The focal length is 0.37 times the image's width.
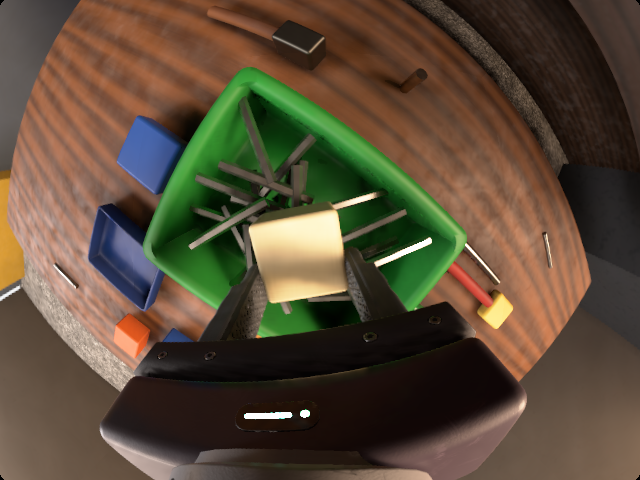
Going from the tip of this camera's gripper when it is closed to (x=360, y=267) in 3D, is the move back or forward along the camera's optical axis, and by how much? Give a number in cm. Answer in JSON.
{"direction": "back", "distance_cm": 4.5}

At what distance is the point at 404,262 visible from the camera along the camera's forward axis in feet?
0.912

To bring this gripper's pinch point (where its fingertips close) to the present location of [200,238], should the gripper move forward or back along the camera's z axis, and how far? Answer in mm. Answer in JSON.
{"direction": "forward", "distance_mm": 24}

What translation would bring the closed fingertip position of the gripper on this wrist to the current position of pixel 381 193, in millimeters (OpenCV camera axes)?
(76, -72, 59)

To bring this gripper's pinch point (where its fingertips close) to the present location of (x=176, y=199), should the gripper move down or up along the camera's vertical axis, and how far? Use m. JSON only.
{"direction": "up", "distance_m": 0.062}

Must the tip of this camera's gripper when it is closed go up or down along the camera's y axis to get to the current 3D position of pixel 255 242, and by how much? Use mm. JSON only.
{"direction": "up", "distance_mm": 22}

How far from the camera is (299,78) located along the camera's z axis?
27.0 centimetres

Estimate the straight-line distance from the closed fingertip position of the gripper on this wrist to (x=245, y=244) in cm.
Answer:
7.1

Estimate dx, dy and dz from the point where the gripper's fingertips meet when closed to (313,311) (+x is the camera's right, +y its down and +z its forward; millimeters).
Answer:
(2, 78, 144)

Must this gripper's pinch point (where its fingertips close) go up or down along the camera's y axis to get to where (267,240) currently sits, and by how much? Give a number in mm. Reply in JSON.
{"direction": "up", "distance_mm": 23}

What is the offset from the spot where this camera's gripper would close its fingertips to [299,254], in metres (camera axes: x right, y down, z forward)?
(-0.002, -0.014, -0.027)

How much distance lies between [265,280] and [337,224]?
2.47 inches

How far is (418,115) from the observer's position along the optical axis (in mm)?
288

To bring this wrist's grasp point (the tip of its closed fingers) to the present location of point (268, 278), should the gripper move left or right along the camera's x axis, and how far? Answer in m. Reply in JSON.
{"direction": "left", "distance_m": 0.024}

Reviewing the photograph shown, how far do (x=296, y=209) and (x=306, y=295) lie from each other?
0.211 feet

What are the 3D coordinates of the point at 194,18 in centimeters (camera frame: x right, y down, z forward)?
(-20.0, -35.2, 22.5)

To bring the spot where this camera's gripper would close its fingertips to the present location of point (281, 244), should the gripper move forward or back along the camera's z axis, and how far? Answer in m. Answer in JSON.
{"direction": "back", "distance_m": 0.029}

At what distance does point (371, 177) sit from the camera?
0.775 ft

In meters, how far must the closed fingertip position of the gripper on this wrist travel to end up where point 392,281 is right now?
0.138

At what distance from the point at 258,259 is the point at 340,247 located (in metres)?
0.056
